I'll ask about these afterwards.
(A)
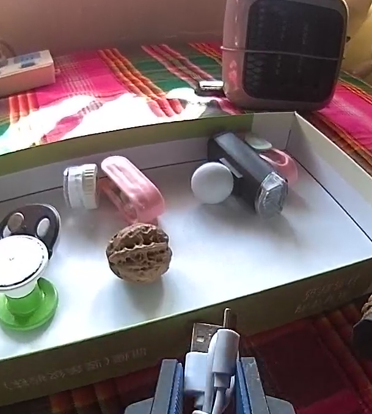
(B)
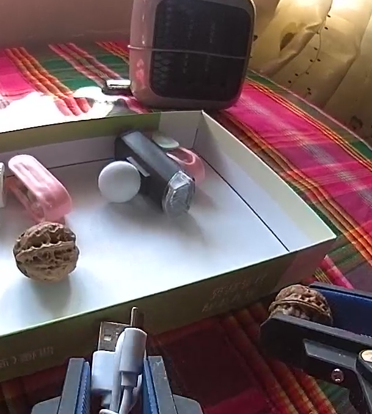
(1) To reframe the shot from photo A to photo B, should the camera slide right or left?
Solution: right
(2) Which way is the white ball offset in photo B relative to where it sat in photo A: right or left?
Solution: left
